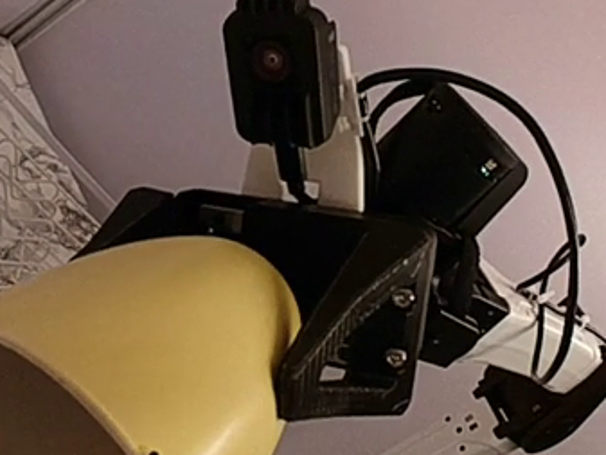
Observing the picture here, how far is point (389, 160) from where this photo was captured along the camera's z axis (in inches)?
11.34

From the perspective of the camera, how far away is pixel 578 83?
74.0 cm

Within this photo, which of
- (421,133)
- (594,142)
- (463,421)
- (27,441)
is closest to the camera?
(27,441)

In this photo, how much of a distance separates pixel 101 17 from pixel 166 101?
0.17 meters

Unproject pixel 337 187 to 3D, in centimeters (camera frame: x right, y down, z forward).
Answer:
(1.3, -1.5, 23.1)

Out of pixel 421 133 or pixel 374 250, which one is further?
pixel 421 133

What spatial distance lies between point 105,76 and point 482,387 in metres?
0.66

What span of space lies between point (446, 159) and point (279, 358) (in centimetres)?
15.4

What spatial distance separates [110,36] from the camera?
0.84 metres

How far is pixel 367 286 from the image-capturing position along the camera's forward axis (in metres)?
0.17

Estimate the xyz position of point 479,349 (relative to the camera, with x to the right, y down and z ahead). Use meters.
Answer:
(0.109, 0.077, 0.363)

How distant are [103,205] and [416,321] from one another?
2.350ft

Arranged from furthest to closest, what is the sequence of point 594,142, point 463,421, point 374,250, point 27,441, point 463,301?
1. point 594,142
2. point 463,421
3. point 463,301
4. point 374,250
5. point 27,441

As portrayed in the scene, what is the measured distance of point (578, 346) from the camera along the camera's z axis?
44.6 cm

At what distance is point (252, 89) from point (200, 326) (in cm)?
10.4

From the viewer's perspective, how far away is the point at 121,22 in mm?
833

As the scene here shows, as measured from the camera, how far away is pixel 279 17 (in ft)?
0.63

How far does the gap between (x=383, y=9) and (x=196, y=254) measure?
2.265 ft

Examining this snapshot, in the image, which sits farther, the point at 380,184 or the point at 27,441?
the point at 380,184

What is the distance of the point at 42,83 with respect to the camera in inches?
33.82

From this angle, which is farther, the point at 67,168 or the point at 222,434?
the point at 67,168

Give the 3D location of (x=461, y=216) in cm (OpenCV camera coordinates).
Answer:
(7.7, -0.5, 29.1)

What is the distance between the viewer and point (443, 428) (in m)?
0.55
